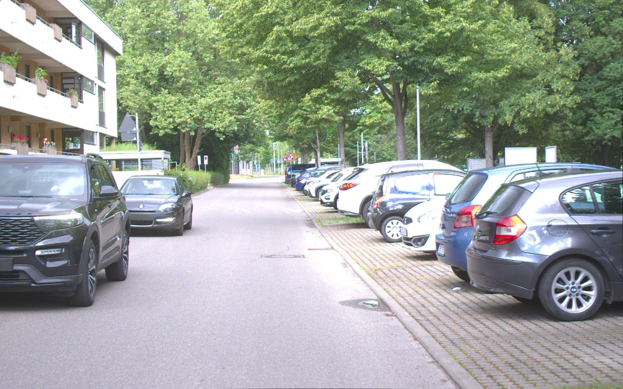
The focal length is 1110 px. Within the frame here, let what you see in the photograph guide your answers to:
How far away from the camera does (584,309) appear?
10496 mm

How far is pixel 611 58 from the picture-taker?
59174 millimetres

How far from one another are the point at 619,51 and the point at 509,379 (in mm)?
53708

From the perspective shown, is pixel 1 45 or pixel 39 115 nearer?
pixel 1 45

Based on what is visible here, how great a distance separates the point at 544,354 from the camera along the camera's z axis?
8.95m

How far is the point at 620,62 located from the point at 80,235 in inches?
2027

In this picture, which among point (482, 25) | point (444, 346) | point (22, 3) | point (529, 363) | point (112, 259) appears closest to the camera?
point (529, 363)

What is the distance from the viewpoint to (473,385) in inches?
309

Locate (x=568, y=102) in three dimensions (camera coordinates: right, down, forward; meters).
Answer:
(12.93, -4.38, 55.61)

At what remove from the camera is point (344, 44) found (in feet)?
93.6

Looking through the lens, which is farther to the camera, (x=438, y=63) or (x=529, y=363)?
(x=438, y=63)

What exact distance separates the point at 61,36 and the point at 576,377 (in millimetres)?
42948

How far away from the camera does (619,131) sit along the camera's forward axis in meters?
57.9

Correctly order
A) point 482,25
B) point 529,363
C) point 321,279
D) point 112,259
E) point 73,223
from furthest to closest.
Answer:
1. point 482,25
2. point 321,279
3. point 112,259
4. point 73,223
5. point 529,363

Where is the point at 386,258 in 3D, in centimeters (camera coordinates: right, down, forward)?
(135, 118, 1928)

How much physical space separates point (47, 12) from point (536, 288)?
45.6 meters

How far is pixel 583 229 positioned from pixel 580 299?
655mm

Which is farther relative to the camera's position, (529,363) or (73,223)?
(73,223)

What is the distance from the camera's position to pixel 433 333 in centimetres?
1043

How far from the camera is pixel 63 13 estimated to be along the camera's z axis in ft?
179

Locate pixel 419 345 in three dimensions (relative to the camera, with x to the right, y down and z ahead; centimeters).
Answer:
(99, 139, 1001)

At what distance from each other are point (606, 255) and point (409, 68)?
18337 millimetres

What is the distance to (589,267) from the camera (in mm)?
10482
